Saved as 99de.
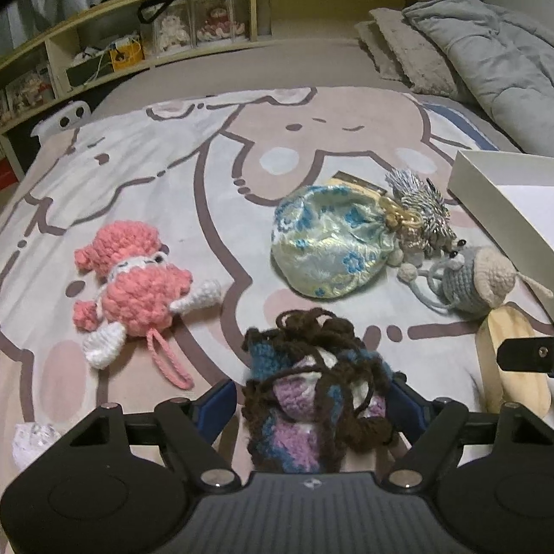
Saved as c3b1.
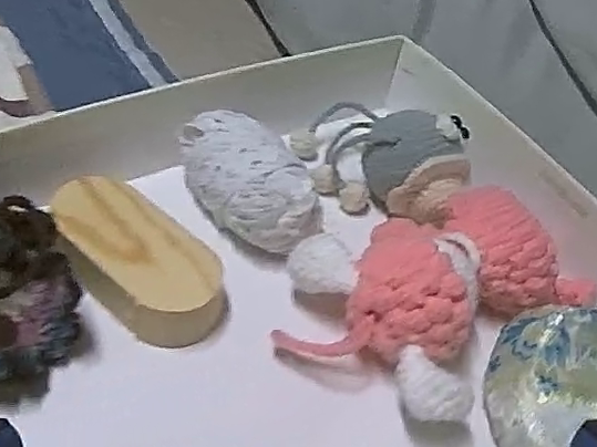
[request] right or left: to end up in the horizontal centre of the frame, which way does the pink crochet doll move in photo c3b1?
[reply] left
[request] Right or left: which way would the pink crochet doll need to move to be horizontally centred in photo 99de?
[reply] right
